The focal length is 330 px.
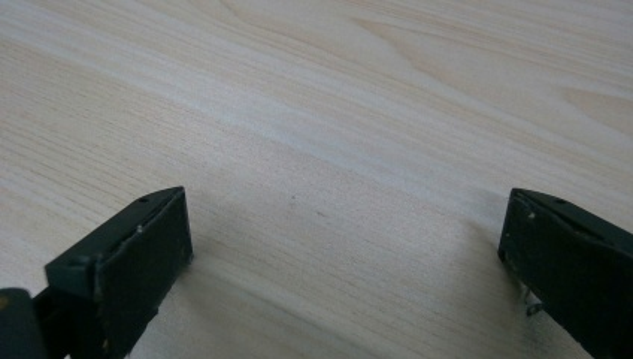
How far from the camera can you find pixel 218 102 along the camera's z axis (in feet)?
0.42

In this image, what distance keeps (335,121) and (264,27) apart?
0.191 feet

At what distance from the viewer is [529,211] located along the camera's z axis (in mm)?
78

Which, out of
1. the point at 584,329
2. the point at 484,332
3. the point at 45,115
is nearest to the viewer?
the point at 584,329

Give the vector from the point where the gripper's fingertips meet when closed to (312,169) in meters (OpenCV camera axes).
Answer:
(-0.010, -0.010, 0.005)

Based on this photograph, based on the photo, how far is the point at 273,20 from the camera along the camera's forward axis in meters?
0.15

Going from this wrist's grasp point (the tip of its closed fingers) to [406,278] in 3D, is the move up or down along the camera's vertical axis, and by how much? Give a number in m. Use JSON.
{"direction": "down", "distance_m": 0.025}

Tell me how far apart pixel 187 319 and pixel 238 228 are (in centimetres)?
3.1

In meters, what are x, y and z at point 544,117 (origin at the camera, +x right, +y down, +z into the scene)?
(0.090, -0.024, 0.127)

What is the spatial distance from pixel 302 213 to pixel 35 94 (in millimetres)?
118

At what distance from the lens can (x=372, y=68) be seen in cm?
13.6

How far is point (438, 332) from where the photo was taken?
9.6 cm

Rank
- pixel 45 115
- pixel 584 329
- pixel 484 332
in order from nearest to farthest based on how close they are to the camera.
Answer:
pixel 584 329, pixel 484 332, pixel 45 115

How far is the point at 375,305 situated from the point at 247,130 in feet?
0.25

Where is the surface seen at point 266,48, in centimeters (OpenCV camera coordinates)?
(-2.1, -5.6, 14.0)

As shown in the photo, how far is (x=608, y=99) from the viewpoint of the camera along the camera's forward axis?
132 mm

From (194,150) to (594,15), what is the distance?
0.623 feet

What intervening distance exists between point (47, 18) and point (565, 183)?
0.742ft

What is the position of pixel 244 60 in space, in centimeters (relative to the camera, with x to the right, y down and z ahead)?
(-3.0, -5.0, 13.7)

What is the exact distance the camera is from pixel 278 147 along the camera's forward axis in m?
0.12

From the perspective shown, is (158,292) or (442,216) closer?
(158,292)

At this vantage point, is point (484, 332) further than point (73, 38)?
No

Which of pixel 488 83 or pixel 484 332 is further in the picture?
pixel 488 83

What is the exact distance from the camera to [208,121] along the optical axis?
0.12m

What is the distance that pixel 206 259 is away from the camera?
0.10m

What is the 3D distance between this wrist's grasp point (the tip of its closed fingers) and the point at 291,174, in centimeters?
2.0

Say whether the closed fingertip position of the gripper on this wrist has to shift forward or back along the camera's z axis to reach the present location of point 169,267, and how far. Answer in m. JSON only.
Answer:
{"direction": "back", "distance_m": 0.037}
